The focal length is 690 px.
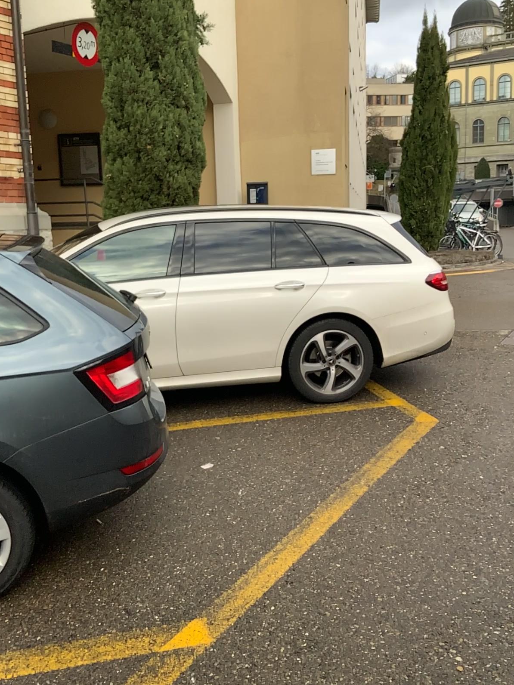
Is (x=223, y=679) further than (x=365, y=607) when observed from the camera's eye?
No

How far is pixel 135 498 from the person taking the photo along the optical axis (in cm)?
363

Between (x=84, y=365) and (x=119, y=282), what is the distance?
2.07 metres

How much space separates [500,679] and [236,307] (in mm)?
3075

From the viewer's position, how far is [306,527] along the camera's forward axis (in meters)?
3.33

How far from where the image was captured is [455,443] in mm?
4286

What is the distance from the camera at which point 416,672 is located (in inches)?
91.5

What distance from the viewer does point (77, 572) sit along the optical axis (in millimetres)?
2958

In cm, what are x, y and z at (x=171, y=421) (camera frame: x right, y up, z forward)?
(-59, -54, 476)

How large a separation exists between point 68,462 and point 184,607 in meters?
0.72

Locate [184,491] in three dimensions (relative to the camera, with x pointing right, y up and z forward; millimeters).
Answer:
(-390, -801, 3734)

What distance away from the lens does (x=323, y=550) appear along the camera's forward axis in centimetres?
311

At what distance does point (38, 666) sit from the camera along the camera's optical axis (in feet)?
7.78

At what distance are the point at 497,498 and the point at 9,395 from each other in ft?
7.95

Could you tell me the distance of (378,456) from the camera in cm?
413

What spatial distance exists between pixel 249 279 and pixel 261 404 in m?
0.92

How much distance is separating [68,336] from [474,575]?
1925mm

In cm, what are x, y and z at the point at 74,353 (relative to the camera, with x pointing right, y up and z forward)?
(-72, -4, 274)

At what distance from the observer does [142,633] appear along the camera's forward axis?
2.54 metres
